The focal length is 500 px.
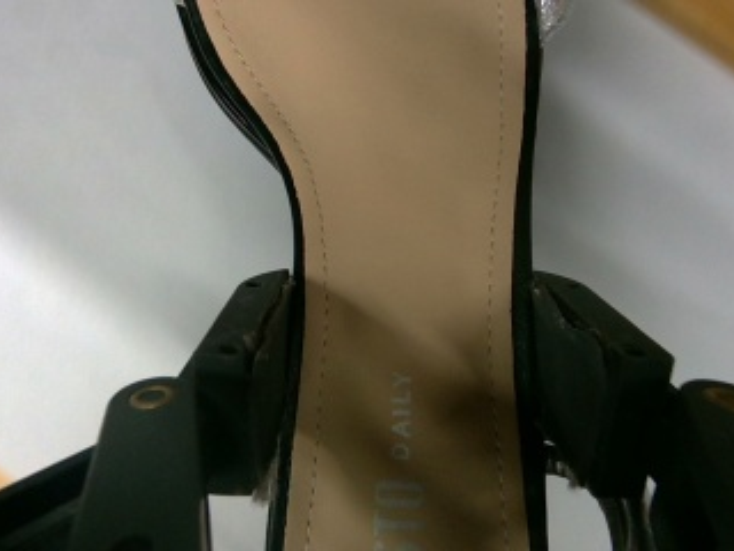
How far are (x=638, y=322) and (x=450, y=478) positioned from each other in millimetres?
105

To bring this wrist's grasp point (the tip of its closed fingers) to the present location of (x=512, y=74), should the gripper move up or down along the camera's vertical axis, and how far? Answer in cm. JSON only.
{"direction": "up", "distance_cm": 4.4}

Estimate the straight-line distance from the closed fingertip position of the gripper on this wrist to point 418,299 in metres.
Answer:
0.02

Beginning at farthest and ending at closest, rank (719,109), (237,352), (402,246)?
(719,109)
(402,246)
(237,352)

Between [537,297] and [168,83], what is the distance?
0.450ft

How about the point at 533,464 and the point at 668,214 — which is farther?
the point at 668,214

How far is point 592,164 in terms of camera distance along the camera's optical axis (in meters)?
0.16

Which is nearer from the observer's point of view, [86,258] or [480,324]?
[480,324]

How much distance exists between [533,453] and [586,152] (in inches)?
4.15

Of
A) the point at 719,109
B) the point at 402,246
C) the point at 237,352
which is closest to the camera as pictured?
the point at 237,352

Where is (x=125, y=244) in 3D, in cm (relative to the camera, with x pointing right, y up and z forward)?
(-8.2, 1.0, 16.7)

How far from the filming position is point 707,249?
0.514 ft

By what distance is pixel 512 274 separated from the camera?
0.09m

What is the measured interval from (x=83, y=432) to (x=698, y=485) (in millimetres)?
182

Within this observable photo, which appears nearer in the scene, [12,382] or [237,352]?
[237,352]

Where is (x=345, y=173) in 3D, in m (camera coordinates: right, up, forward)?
(-0.004, 0.019, 0.094)

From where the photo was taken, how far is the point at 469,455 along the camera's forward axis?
0.09 meters

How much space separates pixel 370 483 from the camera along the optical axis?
0.09m

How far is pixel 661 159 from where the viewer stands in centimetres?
15.5

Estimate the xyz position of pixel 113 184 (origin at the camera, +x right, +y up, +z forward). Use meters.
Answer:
(-0.085, 0.030, 0.166)

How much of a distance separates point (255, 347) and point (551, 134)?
12.3 cm

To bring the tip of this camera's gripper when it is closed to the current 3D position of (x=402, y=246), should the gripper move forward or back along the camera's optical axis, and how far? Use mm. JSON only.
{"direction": "back", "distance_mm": 20}

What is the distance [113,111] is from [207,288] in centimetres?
6.6

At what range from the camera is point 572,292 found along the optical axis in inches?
3.54

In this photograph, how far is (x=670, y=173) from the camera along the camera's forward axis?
6.12 inches

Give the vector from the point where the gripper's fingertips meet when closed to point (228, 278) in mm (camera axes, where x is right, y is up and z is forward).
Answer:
(-54, 5, 53)

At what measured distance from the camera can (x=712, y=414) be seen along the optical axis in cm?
6.4
